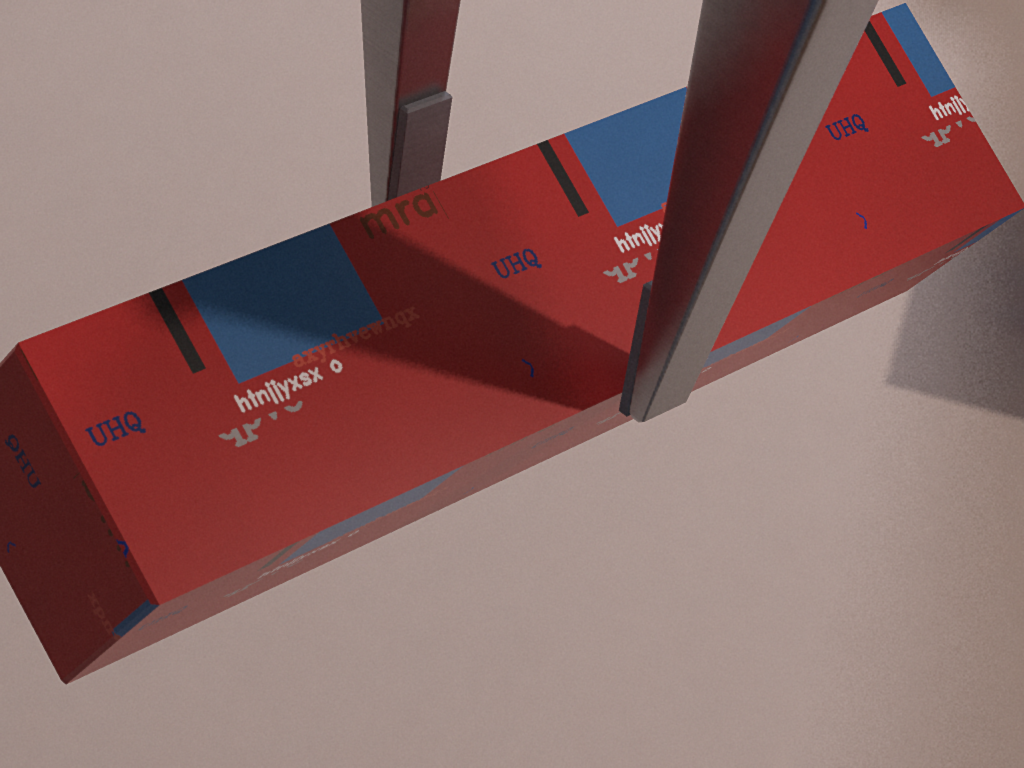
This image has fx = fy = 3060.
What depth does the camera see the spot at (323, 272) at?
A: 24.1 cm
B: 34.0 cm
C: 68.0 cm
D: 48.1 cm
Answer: D
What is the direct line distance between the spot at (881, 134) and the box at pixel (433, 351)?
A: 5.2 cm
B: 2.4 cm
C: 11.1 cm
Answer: C
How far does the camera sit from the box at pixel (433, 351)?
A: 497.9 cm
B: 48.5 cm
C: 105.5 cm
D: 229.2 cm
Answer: B
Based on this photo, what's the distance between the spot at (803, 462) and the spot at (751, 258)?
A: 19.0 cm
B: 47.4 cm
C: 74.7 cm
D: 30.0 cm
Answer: D
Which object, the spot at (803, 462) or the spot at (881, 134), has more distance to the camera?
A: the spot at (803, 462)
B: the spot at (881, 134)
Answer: A
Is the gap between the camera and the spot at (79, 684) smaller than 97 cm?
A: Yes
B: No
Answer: A
